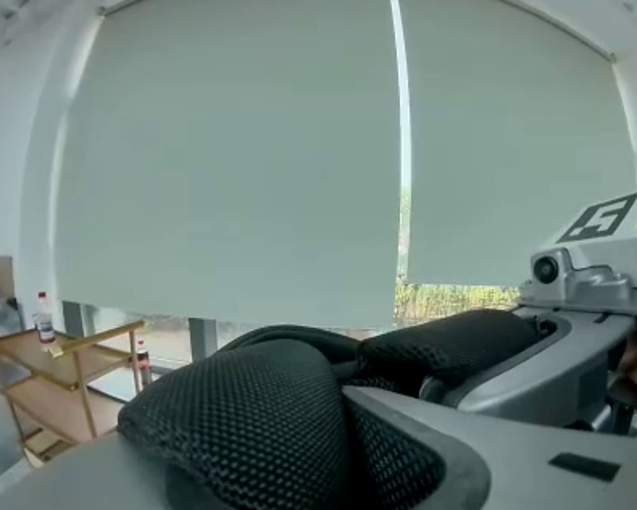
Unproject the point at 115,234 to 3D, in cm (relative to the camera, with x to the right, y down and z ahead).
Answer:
(-108.2, -11.8, 108.9)

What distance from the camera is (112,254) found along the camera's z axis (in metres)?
1.09

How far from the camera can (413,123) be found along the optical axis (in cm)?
99.8

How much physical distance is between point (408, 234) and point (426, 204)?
6.35 inches

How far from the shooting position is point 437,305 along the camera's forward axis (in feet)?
3.75

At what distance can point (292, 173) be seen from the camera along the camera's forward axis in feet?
3.39

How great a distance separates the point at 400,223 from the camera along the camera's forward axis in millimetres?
1012

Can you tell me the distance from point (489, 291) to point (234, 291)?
1305mm

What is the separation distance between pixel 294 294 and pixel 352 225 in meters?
0.39

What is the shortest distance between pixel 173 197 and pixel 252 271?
1.771ft

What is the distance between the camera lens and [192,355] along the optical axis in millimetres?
1104

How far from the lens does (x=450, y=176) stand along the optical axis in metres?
1.00

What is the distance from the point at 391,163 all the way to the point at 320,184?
12.81 inches

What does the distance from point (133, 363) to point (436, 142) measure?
1.59 metres

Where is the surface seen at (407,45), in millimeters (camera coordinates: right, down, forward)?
(440, -1077, 986)

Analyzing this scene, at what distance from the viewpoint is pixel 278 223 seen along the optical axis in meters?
1.04

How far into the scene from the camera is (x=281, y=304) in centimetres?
104.0

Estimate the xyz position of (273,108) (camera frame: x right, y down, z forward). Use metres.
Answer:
(-0.212, -0.679, 1.034)
